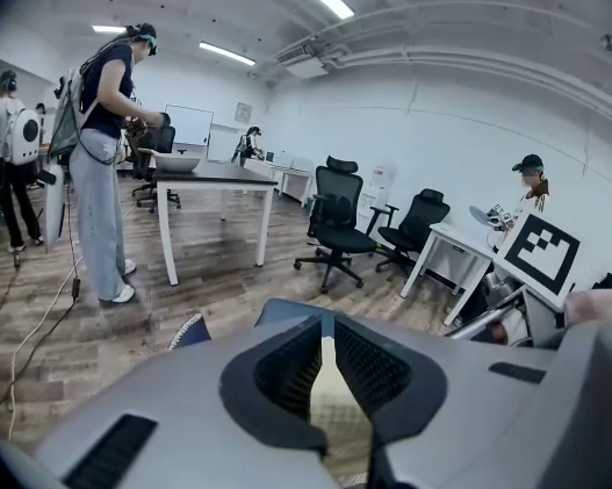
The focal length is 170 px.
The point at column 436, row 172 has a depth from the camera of 1.72 m.
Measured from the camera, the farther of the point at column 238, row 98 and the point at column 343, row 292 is the point at column 238, row 98.
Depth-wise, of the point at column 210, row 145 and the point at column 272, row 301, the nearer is the point at column 272, row 301.
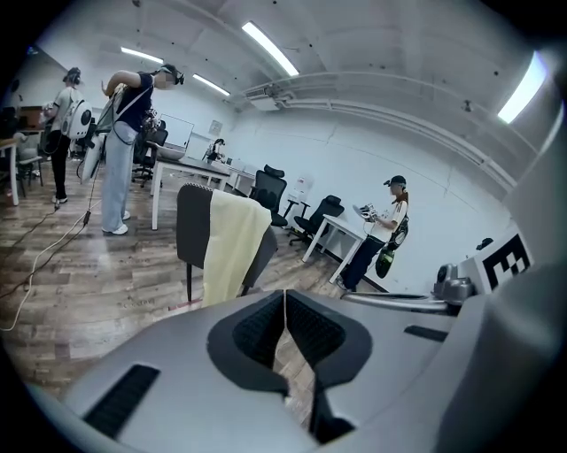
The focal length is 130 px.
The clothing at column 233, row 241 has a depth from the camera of 0.38 m.
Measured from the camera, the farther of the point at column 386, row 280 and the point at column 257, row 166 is the point at column 257, row 166.
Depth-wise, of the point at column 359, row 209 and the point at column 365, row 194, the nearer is the point at column 359, row 209.
